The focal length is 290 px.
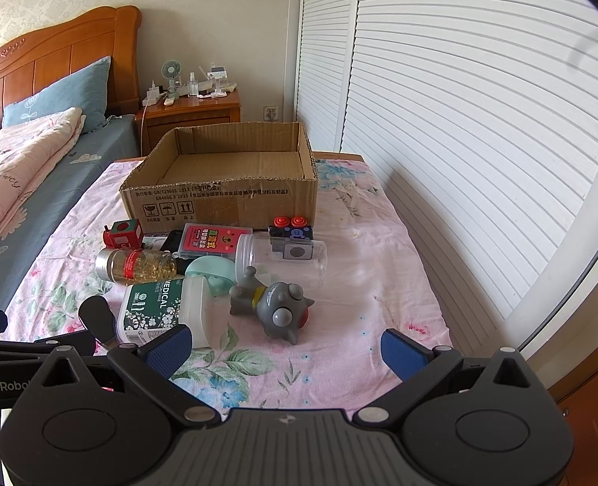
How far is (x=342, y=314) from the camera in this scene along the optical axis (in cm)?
28.8

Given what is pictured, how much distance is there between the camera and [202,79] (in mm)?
1316

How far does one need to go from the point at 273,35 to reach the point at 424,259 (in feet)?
4.619

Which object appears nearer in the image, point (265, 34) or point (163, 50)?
point (163, 50)

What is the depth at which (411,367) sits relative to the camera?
99mm

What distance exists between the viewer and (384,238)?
0.377 meters

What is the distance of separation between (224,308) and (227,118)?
1108 mm

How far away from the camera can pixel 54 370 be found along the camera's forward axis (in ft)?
0.190

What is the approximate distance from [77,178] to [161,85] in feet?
2.740

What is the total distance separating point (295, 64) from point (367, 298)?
4.937 ft

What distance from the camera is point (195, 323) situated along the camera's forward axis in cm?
22.6

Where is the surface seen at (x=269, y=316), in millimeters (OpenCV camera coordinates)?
(-26, 63, 251)

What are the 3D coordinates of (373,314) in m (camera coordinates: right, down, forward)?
(0.076, 0.072, 0.285)

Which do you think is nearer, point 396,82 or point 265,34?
point 396,82

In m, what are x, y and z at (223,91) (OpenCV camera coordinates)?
(-0.360, -0.749, 1.279)

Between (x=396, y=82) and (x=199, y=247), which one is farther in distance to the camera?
(x=396, y=82)

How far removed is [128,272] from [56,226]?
483 mm

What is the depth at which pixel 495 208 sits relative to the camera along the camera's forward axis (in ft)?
1.221

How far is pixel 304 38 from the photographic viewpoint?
121.6 cm

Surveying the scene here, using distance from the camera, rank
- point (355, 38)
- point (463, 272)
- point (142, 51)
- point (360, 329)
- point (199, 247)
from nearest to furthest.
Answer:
point (360, 329) < point (199, 247) < point (463, 272) < point (355, 38) < point (142, 51)

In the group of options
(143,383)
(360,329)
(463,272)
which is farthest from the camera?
(463,272)

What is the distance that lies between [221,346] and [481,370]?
0.228 metres

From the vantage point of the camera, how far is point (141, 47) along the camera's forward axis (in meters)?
1.111
